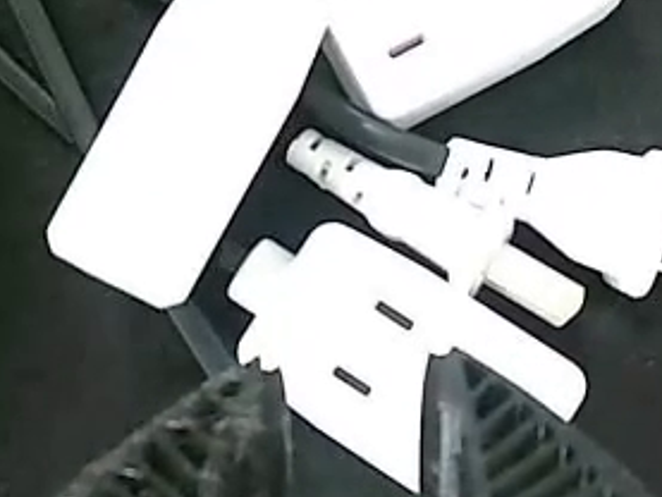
Question: Quick one: depth of the long white block at 187,101?
Answer: 148 millimeters

Question: What distance separates the white two-prong plug at 586,209 from the camera?
Answer: 169 millimeters

Question: how far is the long white block at 187,101 from the white two-prong plug at 586,209 in real life
Answer: 65 millimeters

